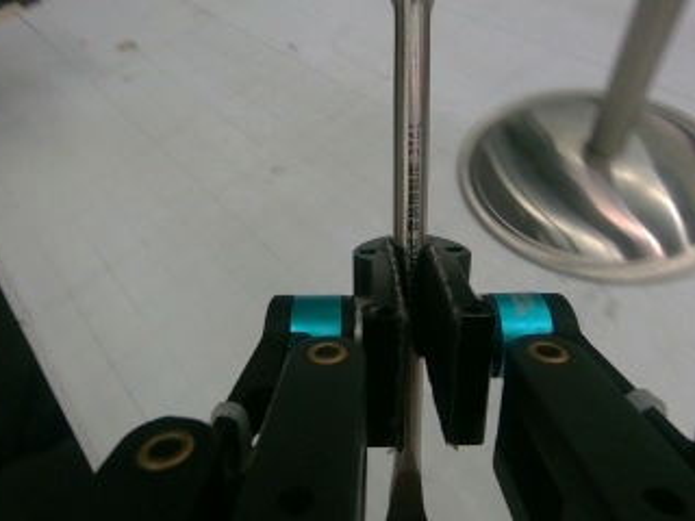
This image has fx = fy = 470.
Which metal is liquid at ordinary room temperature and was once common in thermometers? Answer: Mercury
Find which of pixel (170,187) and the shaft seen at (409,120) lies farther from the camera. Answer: Pixel (170,187)
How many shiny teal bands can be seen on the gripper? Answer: There are two teal bands, one on each side.
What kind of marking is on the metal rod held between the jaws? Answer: It has small dark lettering running along its length.
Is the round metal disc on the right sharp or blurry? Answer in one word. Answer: Blurry
